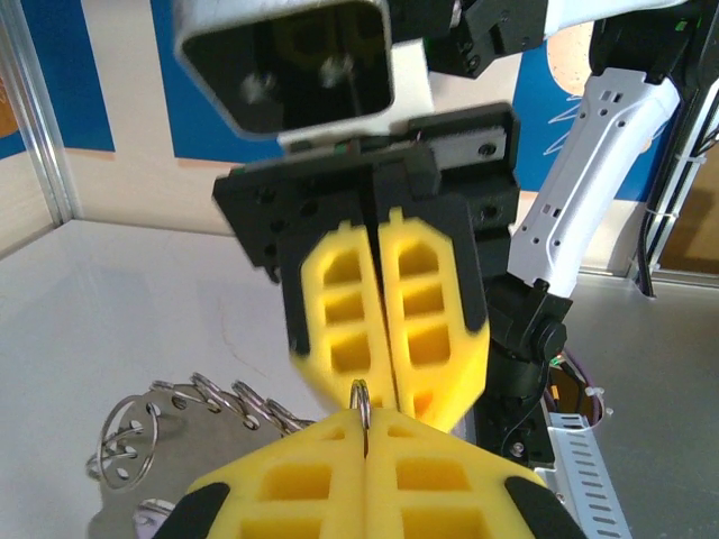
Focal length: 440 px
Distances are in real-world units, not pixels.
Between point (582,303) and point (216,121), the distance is 25.1 in.
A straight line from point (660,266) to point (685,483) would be 15.9 in long.
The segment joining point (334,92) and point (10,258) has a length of 31.7 in.
